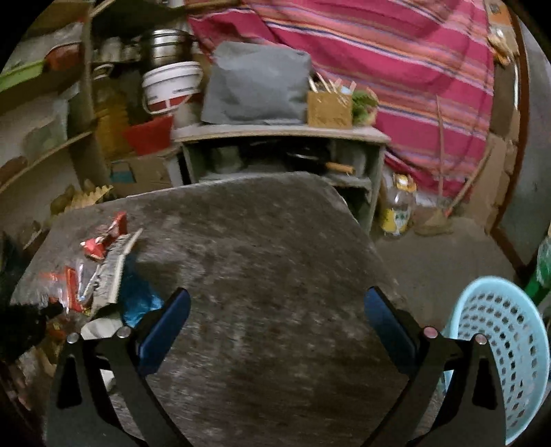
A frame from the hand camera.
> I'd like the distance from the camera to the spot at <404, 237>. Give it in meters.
About 1.013 m
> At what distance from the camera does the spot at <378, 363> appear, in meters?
About 0.137 m
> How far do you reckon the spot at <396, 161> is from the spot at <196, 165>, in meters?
About 1.042 m
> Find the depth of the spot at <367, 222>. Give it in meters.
About 0.833 m
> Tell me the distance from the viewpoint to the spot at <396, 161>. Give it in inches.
About 40.6 in
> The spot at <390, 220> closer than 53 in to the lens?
Yes
